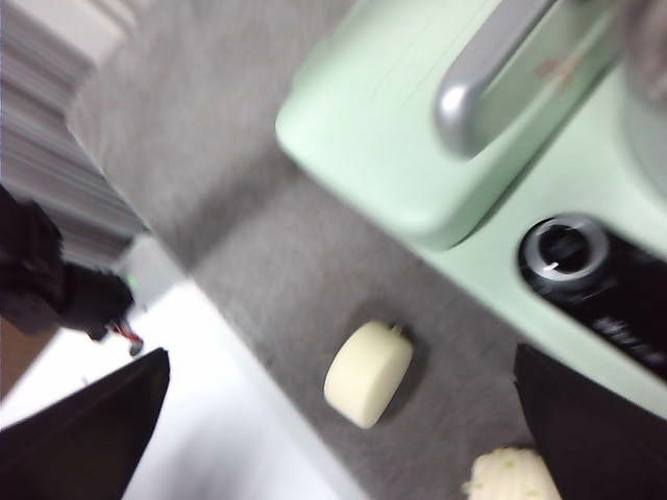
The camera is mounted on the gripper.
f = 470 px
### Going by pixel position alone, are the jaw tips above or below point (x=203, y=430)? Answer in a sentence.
The jaw tips appear above point (x=203, y=430) in the shot.

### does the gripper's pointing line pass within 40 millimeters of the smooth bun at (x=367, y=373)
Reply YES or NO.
NO

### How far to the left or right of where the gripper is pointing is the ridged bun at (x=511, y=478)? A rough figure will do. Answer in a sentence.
In the left-right direction, the ridged bun at (x=511, y=478) is displaced from the claw by 88 millimeters to the right.

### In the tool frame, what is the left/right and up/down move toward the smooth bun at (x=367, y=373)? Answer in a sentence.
In the end effector's frame, pointing the fingers straight at the smooth bun at (x=367, y=373) calls for a shift of 15 millimeters to the right and 105 millimeters down.

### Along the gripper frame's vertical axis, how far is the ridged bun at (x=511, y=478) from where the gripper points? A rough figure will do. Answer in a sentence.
On the wrist cam picture, the ridged bun at (x=511, y=478) is away from where the fingers aim, vertically, by 131 millimeters down.

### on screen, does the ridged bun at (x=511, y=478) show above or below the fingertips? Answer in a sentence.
In the image, the ridged bun at (x=511, y=478) is below the fingertips.

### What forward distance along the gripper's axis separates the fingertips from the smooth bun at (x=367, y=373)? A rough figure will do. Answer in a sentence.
The fingertips would draw level with the smooth bun at (x=367, y=373) after a forward move of 139 millimeters.

